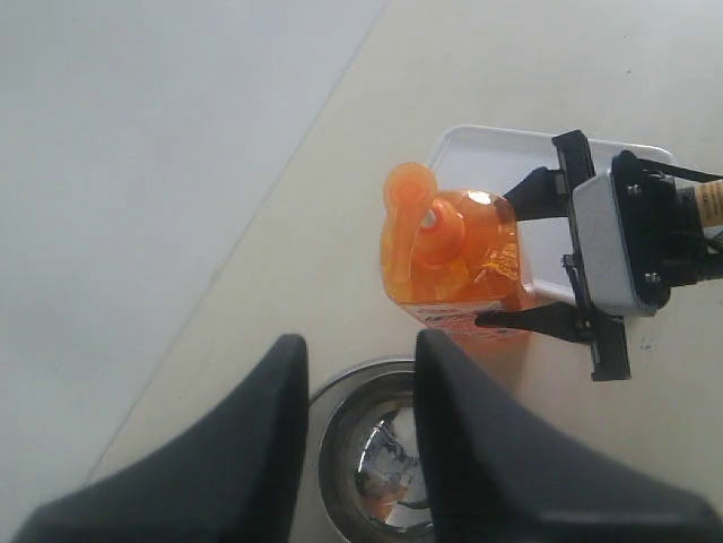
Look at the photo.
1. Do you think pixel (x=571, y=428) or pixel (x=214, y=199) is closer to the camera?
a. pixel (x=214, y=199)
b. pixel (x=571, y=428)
b. pixel (x=571, y=428)
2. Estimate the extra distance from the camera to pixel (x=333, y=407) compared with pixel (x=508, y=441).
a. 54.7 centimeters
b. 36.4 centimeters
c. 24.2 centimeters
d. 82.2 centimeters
b. 36.4 centimeters
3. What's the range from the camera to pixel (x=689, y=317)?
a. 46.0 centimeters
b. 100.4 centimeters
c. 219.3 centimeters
a. 46.0 centimeters
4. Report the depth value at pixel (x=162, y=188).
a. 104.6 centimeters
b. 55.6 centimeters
b. 55.6 centimeters
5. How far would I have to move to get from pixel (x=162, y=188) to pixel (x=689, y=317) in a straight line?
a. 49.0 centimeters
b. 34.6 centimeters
a. 49.0 centimeters
